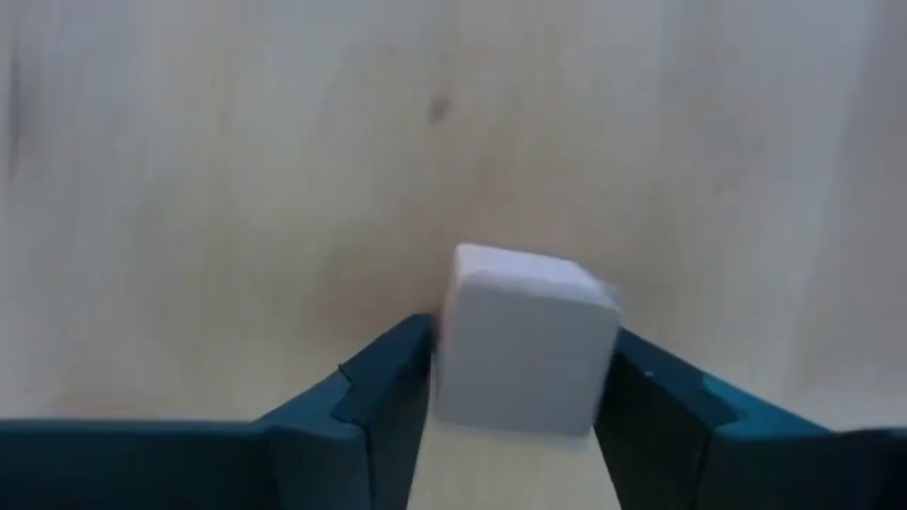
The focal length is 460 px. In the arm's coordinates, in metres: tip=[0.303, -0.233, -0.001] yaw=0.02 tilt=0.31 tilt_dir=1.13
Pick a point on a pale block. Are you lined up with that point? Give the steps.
Pale block: at (523, 340)
Spot straight below the gripper: (500, 340)
Gap right in the image ~ -0.001 m
Gap up in the image ~ 0.005 m
Image right, in the arm's axes = (cos(yaw), sin(yaw)) = (cos(0.02), sin(0.02)) = (1.000, 0.020)
Image up, in the arm's axes = (-sin(yaw), cos(yaw)) = (-0.020, 1.000)
Move = gap right * image right + gap up * image up = -0.001 * (1.000, 0.020) + 0.005 * (-0.020, 1.000) = (-0.001, 0.005) m
Goal = tip + move = (0.303, -0.233) + (-0.001, 0.005) = (0.302, -0.228) m
Distance to move = sqrt((-0.001)**2 + 0.005**2) = 0.005 m
Lined up (within 0.02 m)? 0.005 < 0.02, so yes
